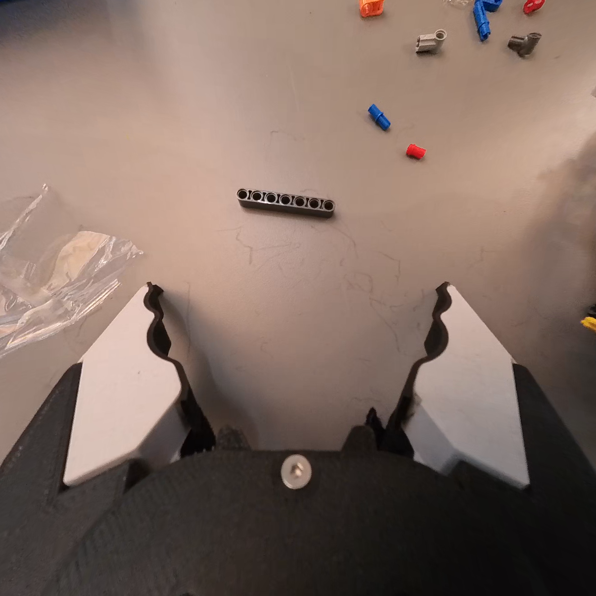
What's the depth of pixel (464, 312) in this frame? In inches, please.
3.9 in.

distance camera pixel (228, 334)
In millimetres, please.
About 137 mm from the camera.

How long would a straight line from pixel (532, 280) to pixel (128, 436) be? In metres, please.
That's roughly 0.194 m.

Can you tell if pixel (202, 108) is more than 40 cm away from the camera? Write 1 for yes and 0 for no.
0

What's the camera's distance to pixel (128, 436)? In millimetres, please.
Somewhere near 58 mm.

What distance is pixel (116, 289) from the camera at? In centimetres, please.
About 14.0 cm.

